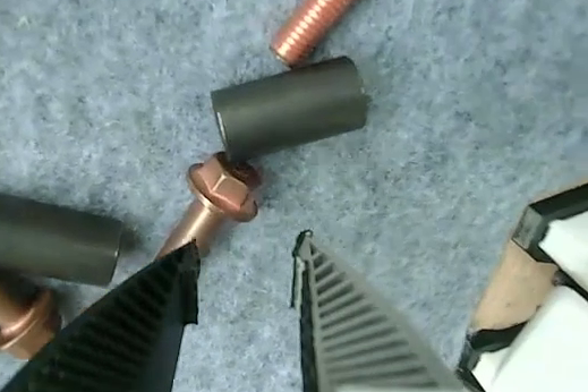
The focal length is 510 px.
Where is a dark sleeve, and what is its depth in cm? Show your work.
Pixel: (290, 108)
Endpoints: (219, 129), (363, 88)
Apparent size = sqrt((363 - 219)^2 + (129 - 88)^2) = 150 px
Physical size: about 3.4 cm
Distance = focal length * physical size / apparent size = 510 * 3.4 / 150 = 11.6 cm
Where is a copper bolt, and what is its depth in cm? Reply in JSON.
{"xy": [219, 193], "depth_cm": 12.2}
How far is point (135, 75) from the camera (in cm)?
12.2
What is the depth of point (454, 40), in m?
0.130
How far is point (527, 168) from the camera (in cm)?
15.1
